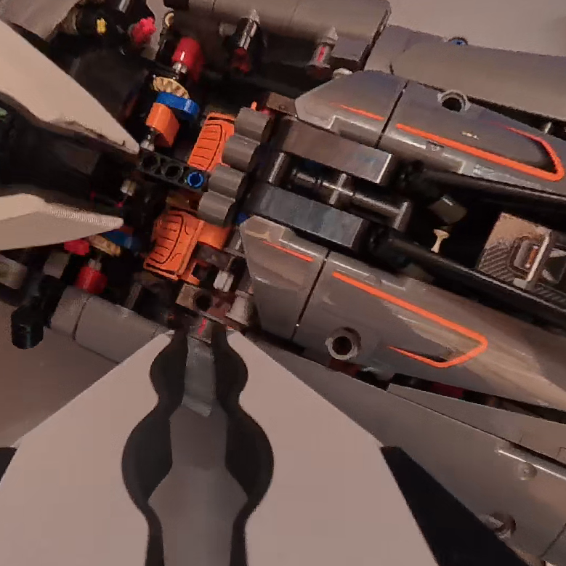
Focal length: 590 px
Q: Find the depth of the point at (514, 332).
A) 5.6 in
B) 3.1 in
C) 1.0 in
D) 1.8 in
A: A)
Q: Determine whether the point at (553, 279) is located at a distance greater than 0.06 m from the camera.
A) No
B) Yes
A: B)
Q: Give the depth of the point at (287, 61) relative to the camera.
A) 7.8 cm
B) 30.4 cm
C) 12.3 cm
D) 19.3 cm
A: D)
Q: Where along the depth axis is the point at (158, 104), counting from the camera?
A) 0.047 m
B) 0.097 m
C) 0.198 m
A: C)
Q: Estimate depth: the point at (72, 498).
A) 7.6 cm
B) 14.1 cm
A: A)
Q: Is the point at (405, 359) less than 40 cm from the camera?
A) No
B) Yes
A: B)
